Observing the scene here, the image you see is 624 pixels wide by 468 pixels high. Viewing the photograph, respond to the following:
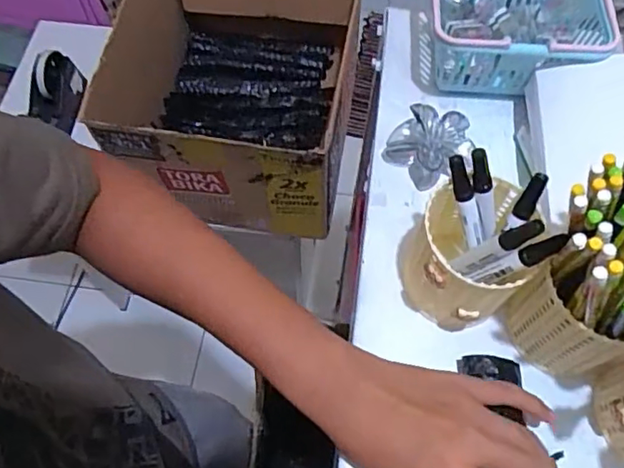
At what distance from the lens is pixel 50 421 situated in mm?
403

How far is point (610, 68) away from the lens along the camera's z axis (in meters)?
0.478

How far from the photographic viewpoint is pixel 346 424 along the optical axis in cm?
38.0

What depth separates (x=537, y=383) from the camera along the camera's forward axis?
43.9 cm

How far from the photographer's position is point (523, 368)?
1.451ft

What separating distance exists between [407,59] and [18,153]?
1.228 feet

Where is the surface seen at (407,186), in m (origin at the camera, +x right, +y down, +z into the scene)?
(0.086, -0.043, 0.509)

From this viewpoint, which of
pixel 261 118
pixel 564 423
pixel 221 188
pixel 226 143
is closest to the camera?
pixel 564 423

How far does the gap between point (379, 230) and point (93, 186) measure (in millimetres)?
231

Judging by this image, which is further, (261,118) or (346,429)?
(261,118)

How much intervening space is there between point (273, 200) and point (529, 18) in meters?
0.407

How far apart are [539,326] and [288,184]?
1.397 ft

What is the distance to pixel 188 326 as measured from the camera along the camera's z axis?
159.2cm

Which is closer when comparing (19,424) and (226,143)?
(19,424)

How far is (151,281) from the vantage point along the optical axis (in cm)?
43.5

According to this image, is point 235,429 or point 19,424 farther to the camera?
point 235,429

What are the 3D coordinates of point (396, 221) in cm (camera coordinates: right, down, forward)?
(7.3, -1.2, 49.4)

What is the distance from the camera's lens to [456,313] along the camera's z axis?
0.412 m

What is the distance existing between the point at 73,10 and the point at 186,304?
43.02 inches

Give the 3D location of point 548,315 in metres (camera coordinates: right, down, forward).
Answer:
(0.159, 0.054, 0.385)

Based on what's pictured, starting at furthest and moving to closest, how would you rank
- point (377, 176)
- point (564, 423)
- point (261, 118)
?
1. point (261, 118)
2. point (377, 176)
3. point (564, 423)

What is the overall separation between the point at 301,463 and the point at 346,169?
1031mm

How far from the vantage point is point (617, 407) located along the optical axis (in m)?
0.384
